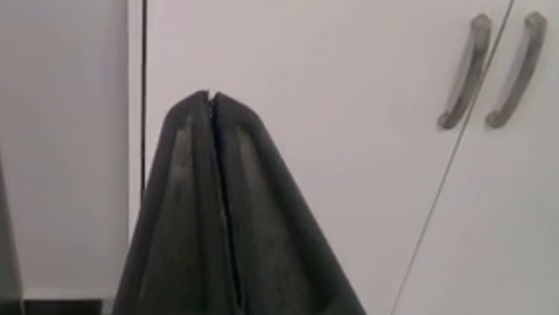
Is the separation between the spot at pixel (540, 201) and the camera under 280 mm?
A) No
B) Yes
A

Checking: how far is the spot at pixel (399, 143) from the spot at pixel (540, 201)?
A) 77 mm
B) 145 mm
B

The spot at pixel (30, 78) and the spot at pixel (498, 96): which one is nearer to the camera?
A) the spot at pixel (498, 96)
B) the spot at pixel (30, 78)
A

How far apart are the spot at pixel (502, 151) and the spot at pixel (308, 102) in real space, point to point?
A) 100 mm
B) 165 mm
B

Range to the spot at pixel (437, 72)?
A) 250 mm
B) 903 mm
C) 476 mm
C

